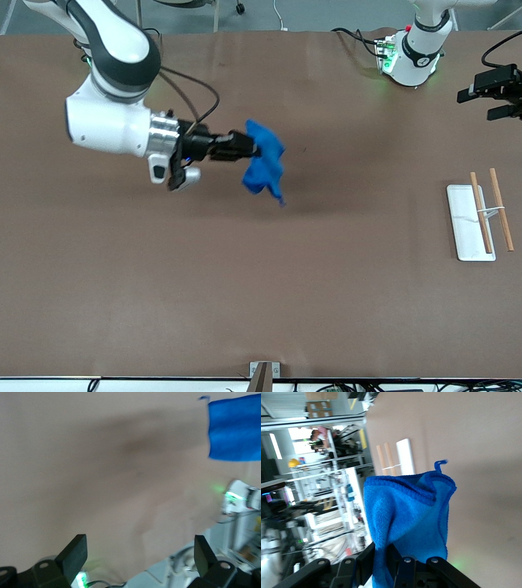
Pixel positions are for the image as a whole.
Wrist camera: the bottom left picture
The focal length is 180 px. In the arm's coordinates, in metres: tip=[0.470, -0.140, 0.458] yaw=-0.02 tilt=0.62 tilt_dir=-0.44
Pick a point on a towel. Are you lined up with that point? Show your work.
Towel: at (244, 427)
Spot straight below the gripper: (61, 457)
Error right in the image ≈ 0.349 m
Error up in the image ≈ 0.080 m
Image right, in the arm's axes = (cos(yaw), sin(yaw)) = (cos(-0.02), sin(-0.02)) = (1.000, -0.020)
Image up, in the arm's axes = (-sin(yaw), cos(yaw)) = (0.020, 1.000)
Move = error right × image right + error up × image up = 0.349 × (1.000, -0.020) + 0.080 × (0.020, 1.000) = (0.351, 0.073) m
New position = tip + move = (0.470, -0.140) + (0.351, 0.073) = (0.821, -0.067) m
Length of the move = √(0.351² + 0.073²) = 0.359 m
Lined up (within 0.02 m)? 0.359 ≥ 0.02, so no
